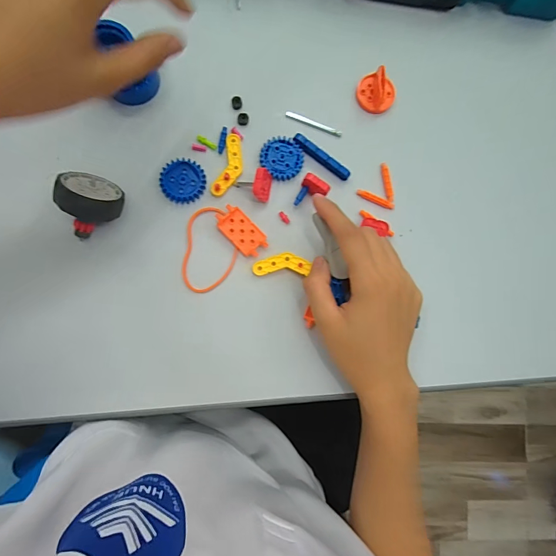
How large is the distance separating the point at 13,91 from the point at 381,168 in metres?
0.280

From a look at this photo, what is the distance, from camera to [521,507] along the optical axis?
0.984 m

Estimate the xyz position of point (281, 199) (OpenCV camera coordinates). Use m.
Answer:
(0.003, -0.072, 0.330)

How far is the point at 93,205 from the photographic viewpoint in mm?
282

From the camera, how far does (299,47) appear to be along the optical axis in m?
0.354

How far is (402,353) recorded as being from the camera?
0.285 m

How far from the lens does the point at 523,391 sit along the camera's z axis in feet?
3.264

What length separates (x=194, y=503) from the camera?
22.9 cm

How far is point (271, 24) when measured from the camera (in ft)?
1.151

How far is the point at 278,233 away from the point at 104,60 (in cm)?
17.8

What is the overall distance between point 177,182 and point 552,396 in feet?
3.784

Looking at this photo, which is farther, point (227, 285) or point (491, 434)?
point (491, 434)

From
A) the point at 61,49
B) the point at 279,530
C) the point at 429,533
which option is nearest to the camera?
the point at 61,49

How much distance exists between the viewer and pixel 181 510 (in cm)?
20.7

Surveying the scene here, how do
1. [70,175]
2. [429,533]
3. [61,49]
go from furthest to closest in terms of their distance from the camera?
[429,533] → [70,175] → [61,49]

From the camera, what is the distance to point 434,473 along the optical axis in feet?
3.003

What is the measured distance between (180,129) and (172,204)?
0.230 feet

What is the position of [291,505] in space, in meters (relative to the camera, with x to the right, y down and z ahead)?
(0.012, 0.207, 0.329)

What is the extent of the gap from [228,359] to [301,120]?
0.232 metres

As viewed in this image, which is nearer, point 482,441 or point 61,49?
point 61,49

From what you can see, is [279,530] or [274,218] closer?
[279,530]

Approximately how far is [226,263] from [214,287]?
0.077 feet

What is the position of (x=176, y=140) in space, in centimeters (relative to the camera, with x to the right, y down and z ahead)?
(-9.1, -12.3, 32.3)
